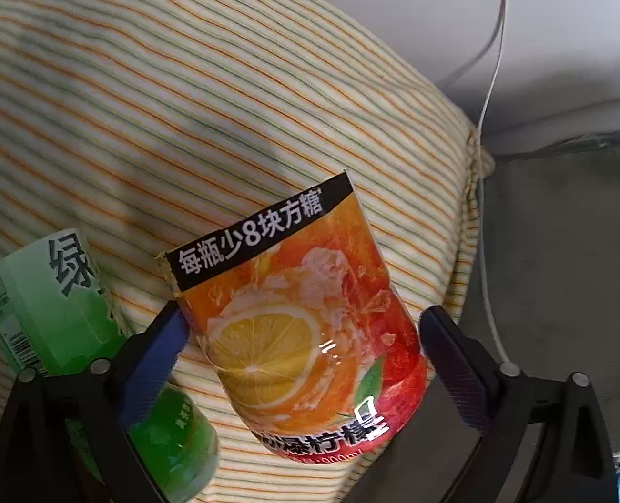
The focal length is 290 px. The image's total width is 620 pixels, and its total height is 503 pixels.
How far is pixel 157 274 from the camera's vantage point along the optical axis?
124 millimetres

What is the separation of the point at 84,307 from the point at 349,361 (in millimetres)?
88

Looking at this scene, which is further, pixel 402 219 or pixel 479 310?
pixel 479 310

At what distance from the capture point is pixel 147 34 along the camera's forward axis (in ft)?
0.35

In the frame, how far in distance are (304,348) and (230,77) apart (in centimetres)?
13.7

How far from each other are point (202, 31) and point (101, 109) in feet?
0.24

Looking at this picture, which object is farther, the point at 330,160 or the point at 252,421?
the point at 330,160

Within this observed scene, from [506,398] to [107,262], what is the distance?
15.7 centimetres

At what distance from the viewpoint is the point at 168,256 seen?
7.2cm

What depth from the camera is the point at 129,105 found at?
4.34 inches

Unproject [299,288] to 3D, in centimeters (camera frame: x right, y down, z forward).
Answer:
(-0.3, 0.9, 7.3)

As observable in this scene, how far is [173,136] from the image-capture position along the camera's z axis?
12.2 cm

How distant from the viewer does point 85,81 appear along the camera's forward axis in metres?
0.10

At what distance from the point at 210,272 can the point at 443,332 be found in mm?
76

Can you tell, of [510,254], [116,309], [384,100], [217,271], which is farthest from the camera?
[510,254]

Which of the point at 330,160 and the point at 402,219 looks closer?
the point at 330,160

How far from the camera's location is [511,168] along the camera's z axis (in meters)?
0.23

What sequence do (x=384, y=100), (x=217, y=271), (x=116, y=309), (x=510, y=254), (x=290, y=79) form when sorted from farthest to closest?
(x=510, y=254) > (x=384, y=100) > (x=290, y=79) > (x=116, y=309) > (x=217, y=271)

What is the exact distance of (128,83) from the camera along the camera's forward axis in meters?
0.11

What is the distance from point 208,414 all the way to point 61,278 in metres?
0.10

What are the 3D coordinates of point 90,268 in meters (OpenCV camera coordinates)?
(-0.082, 0.008, 0.088)

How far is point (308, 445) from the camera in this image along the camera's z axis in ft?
0.25

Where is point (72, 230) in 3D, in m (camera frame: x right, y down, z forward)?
(-0.089, -0.006, 0.083)
